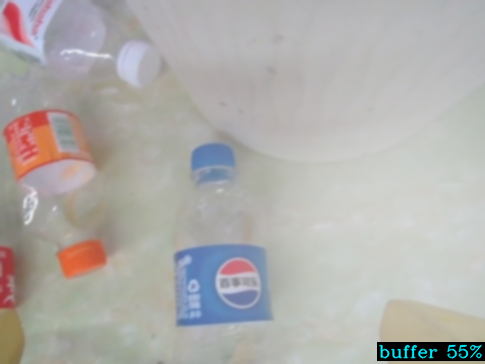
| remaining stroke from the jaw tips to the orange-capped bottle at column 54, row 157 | 15.3 cm |
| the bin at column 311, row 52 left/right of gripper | right |
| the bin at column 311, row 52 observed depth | 11.4 cm |
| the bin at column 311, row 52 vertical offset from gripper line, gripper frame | up 6.2 cm |
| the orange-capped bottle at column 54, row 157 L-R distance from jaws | left 9.4 cm |
